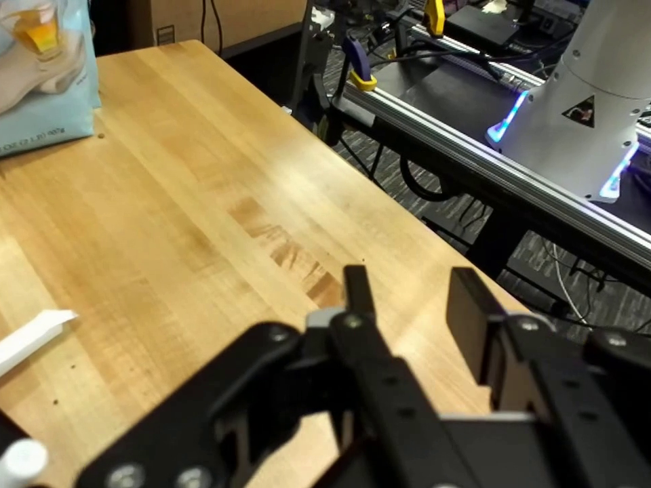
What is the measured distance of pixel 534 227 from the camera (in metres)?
0.635

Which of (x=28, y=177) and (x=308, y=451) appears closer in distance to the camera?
(x=308, y=451)

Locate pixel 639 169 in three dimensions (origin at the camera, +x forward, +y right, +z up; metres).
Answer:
(0.651, 0.410, 0.098)

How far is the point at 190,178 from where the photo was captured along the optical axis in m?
0.396

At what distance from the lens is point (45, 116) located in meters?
0.366

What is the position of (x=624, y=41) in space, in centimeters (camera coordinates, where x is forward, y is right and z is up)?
(51.1, 30.6, 20.8)

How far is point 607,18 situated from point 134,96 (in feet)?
1.571

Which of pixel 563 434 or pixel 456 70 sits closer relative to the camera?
pixel 563 434

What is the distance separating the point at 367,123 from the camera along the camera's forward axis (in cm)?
71.2

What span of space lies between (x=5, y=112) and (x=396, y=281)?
0.298 m

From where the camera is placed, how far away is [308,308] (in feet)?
1.082

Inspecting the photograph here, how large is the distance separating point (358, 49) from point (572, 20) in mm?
600

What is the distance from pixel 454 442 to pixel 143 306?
0.268m

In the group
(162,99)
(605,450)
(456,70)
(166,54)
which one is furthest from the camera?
(456,70)

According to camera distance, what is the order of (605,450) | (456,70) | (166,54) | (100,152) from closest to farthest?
(605,450) → (100,152) → (166,54) → (456,70)

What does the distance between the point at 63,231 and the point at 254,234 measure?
0.425 ft

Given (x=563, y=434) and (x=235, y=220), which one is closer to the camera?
(x=563, y=434)

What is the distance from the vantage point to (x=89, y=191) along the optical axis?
1.204ft

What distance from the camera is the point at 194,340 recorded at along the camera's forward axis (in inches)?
11.79

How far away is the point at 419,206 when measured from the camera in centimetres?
196.1

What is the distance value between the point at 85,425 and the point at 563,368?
0.242 meters

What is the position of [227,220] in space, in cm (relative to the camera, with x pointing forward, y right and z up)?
(37.2, -7.3, 1.8)

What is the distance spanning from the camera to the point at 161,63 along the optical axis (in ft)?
1.652
